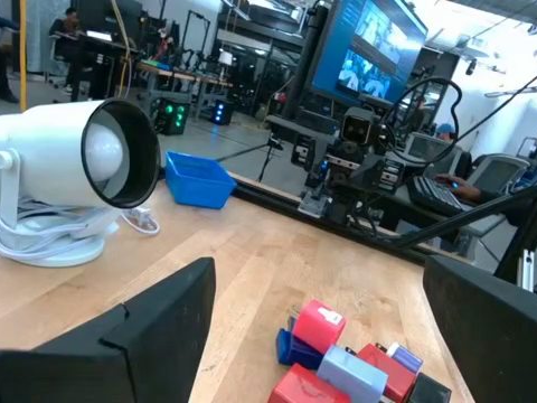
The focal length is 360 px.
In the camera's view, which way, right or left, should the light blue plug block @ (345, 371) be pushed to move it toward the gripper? Left
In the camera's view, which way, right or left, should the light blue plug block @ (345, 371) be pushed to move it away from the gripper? Right
